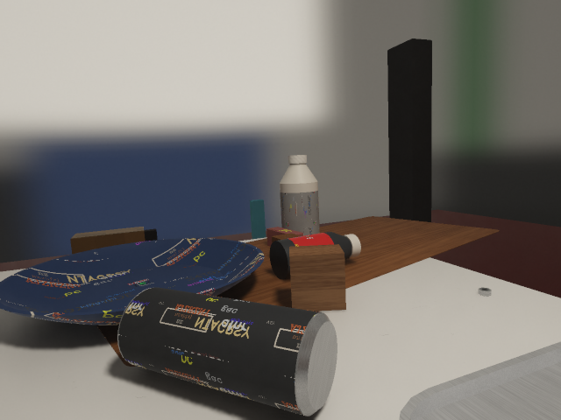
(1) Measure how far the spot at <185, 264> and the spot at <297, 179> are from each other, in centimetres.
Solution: approx. 20.9 cm
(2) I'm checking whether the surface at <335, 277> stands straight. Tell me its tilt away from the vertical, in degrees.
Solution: approx. 0°
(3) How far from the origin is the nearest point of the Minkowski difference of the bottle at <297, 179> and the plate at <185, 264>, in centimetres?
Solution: approx. 11.3 cm
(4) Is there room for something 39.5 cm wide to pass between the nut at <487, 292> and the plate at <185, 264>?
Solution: no
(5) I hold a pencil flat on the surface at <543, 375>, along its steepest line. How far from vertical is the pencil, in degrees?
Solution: approx. 90°
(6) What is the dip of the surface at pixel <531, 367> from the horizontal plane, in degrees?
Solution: approx. 89°
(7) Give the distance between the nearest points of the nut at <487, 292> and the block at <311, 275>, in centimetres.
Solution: approx. 13.1 cm
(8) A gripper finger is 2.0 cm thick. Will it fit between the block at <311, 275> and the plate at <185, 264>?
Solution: yes
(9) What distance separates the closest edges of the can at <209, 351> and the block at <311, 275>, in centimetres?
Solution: approx. 8.5 cm
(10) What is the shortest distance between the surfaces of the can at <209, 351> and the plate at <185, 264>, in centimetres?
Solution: approx. 0.7 cm
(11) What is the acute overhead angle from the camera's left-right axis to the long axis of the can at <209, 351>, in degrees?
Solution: approx. 27°
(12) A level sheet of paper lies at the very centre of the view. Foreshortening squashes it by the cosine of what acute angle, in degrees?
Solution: approx. 82°
